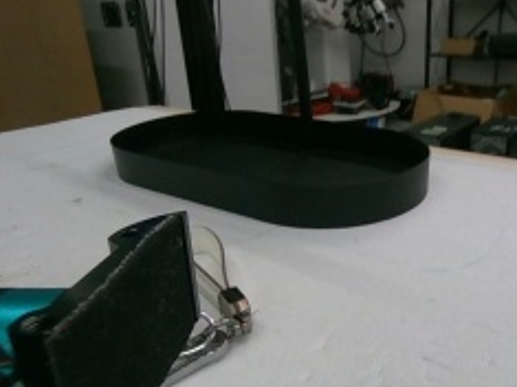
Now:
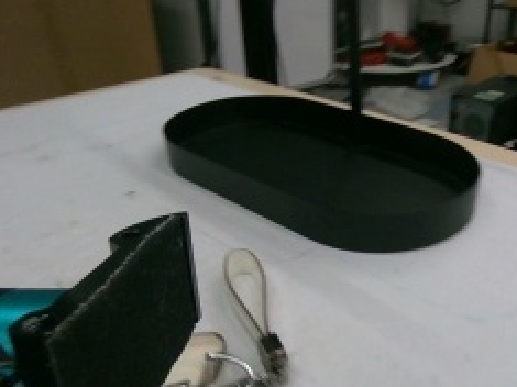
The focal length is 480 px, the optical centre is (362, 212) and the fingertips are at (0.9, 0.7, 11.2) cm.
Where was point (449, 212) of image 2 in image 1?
[405, 184]
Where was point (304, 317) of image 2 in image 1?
[266, 282]
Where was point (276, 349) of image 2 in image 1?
[238, 300]
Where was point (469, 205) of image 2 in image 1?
[422, 184]
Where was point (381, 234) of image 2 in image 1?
[340, 207]
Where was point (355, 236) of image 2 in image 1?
[313, 212]
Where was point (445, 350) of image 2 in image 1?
[409, 296]
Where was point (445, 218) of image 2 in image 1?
[401, 191]
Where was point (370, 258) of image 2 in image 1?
[329, 232]
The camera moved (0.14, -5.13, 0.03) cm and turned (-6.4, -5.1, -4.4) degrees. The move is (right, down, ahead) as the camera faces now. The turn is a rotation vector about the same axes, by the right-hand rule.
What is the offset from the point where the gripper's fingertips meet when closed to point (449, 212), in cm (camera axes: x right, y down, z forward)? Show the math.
Same point in image 1: (405, 184)
Lens distortion: small
Without the rotation = (405, 184) rotated by (6.4, 5.1, 4.4) degrees = (454, 134)
Shift in y = 134 − 212 = -78 px
Pixels from centre = 134 − 212 = -78 px
Depth = (focal length × move down − pixels from centre × move ahead) ÷ shift = (480 × (-5.13) − (-78) × 0.03) ÷ (-78) = (-2462.4 − (-2.34)) ÷ (-78) = -2460.06 ÷ (-78) = 31.5 cm
Right of the camera = (x − centre x) × depth ÷ focal length = (449 − 362) × 31.5 ÷ 480 = 5.7 cm
Down from the camera = (y − centre y) × depth ÷ focal length = (212 − 212) × 31.5 ÷ 480 = 0.0 cm
Offset = (right, down, depth) − fingertips = (5.7, 0.0, 31.5) − (0.9, 0.7, 11.2) = (4.8, -0.7, 20.3) cm
Would closing now pinch that exact spot? no
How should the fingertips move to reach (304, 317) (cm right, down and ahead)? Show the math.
Same point in image 1: (266, 282)
Lens distortion: small
Without the rotation = (266, 282) rotated by (6.4, 5.1, 4.4) degrees = (308, 222)
Shift in y = 222 − 317 = -95 px
Pixels from centre = 222 − 212 = 10 px
Depth = (focal length × move down − pixels from centre × move ahead) ÷ shift = (480 × (-5.13) − 10 × 0.03) ÷ (-95) = (-2462.4 − 0.3) ÷ (-95) = -2462.7 ÷ (-95) = 25.9 cm
Right of the camera = (x − centre x) × depth ÷ focal length = (304 − 362) × 25.9 ÷ 480 = -3.1 cm
Down from the camera = (y − centre y) × depth ÷ focal length = (317 − 212) × 25.9 ÷ 480 = 5.7 cm
Offset = (right, down, depth) − fingertips = (-3.1, 5.7, 25.9) − (0.9, 0.7, 11.2) = (-4.0, 5.0, 14.7) cm
Would closing now pinch that exact spot? no
